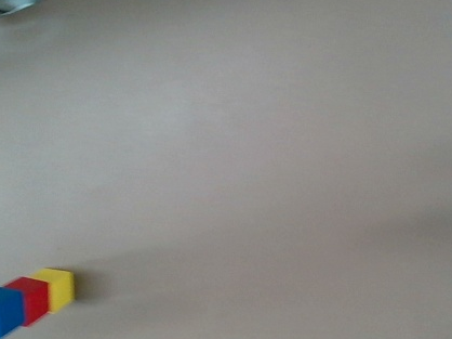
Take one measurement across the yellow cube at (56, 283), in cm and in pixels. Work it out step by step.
Actual size ≈ 6.2 cm
Edges: (48, 269), (67, 304)
Size in pixels = sqrt((67 - 48)^2 + (304 - 269)^2) = 40 px
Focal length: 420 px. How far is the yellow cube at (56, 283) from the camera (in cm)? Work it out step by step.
Distance from the camera = focal length * actual size / size in pixels = 420 * 6.2 / 40 = 65.1 cm
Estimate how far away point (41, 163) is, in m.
0.62
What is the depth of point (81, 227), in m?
0.63
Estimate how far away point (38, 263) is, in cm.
66.4
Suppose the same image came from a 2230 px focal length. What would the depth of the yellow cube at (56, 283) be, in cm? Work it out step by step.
Distance from the camera = focal length * actual size / size in pixels = 2230 * 6.2 / 40 = 345.6 cm
